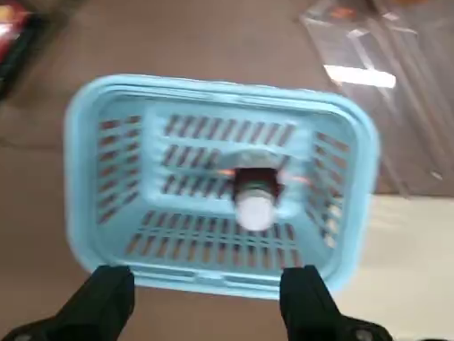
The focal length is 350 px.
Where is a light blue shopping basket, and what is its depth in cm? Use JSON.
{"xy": [84, 170], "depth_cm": 37.5}
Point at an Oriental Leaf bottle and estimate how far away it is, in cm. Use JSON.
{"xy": [253, 200], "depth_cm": 34.5}
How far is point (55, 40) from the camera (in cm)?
51.6
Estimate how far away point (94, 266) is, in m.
0.39
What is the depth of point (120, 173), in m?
0.46
